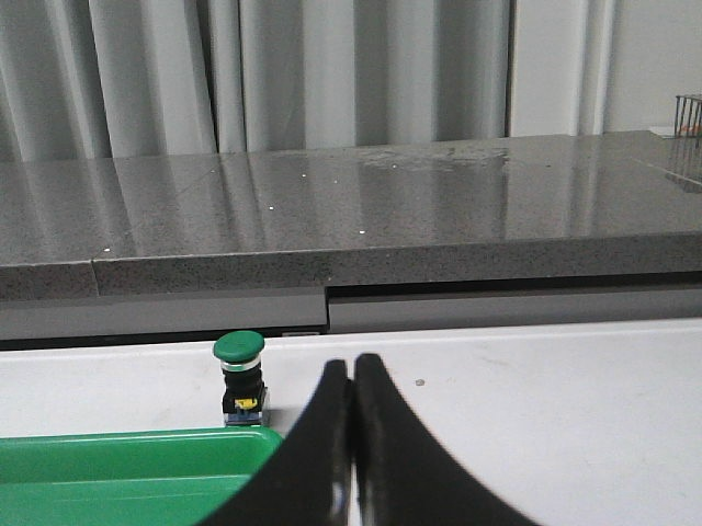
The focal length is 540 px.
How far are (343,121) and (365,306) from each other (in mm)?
625

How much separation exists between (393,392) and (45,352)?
0.579 m

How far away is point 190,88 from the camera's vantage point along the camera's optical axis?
1062 mm

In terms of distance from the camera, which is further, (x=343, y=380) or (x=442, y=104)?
(x=442, y=104)

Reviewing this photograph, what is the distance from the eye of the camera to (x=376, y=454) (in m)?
0.077

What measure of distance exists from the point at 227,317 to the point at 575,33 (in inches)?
34.61

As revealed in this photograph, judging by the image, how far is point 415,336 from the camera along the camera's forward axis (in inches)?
21.70

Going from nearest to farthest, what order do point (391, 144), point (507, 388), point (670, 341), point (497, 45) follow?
point (507, 388) < point (670, 341) < point (497, 45) < point (391, 144)

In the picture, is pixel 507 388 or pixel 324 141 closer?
pixel 507 388

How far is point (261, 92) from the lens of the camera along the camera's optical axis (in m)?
1.072

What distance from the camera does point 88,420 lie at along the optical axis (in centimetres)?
45.5

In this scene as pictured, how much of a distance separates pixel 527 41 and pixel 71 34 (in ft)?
2.851

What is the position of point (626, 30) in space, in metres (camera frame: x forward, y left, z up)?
(1.030, -0.528, 0.417)

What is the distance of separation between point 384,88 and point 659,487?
90.2 centimetres

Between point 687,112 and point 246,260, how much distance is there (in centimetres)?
95.5

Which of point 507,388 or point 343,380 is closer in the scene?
point 343,380

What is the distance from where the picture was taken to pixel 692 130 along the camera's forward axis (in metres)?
1.038

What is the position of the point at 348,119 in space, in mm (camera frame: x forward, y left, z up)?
(1092, -2, 263)

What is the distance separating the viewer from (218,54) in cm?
104.5

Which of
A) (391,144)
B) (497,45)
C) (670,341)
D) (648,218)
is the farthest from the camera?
(391,144)

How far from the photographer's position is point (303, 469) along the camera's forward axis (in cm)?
7.3

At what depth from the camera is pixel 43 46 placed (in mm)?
1063

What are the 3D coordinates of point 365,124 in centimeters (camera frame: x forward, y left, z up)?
(111.0, -3.8, 25.9)
